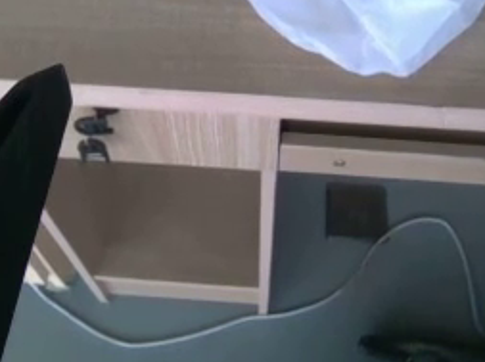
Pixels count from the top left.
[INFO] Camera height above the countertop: 387 millimetres
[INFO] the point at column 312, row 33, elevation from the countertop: 41 millimetres
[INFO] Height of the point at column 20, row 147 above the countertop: 295 millimetres
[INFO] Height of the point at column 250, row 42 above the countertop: 0 millimetres
